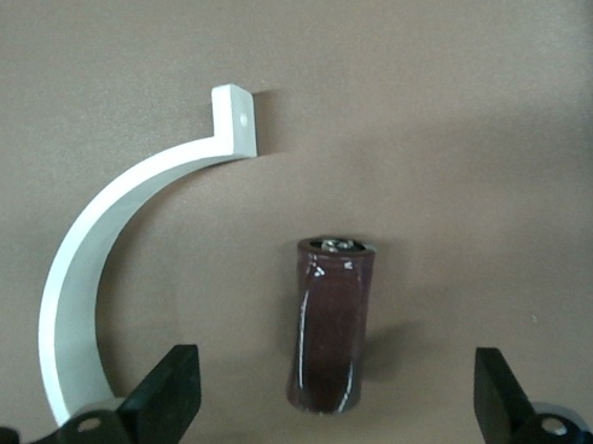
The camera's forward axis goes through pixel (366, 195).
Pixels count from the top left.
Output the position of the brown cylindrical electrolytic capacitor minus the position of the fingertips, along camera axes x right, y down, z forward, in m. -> (-0.002, -0.016, 0.003)
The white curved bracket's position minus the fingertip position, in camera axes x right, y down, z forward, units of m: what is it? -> (-0.102, -0.031, 0.016)
